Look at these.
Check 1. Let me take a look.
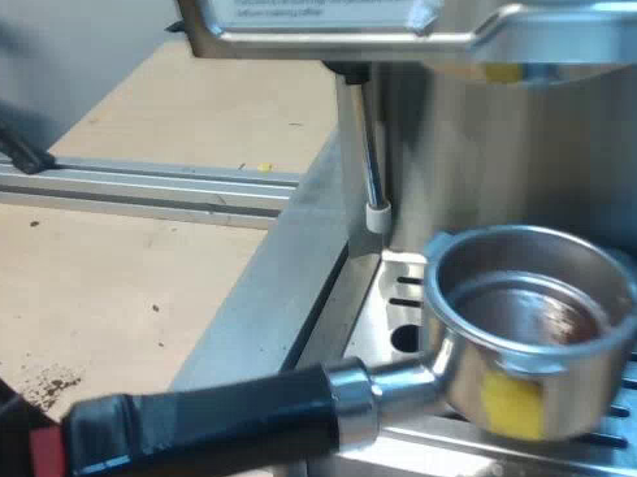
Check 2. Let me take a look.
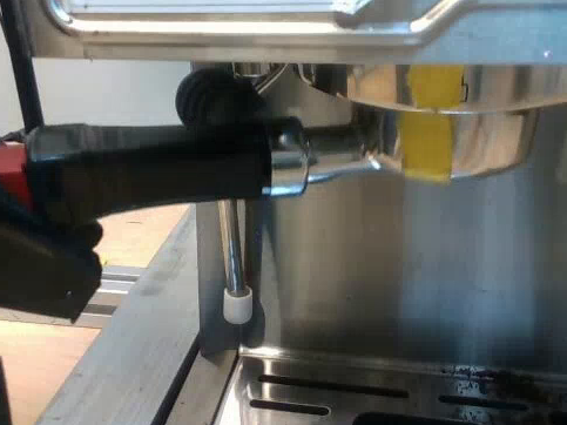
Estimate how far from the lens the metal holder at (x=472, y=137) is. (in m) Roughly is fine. Roughly 0.21 meters.
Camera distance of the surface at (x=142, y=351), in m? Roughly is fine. 0.35 meters from the camera.
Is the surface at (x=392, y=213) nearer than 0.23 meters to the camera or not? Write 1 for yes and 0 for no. 0
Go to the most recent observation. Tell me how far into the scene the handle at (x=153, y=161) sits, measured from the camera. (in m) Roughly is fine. Maybe 0.22 meters.
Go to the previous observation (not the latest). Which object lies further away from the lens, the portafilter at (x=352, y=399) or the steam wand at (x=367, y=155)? The steam wand.
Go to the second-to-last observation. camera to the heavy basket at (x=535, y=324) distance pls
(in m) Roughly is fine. Somewhere near 0.23 meters.
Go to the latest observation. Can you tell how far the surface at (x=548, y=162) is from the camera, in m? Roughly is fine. Around 0.28 meters.
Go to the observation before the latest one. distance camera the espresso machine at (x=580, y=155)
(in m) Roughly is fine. Close to 0.36 meters.
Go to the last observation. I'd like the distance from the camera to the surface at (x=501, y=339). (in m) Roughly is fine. Maybe 0.31 meters.
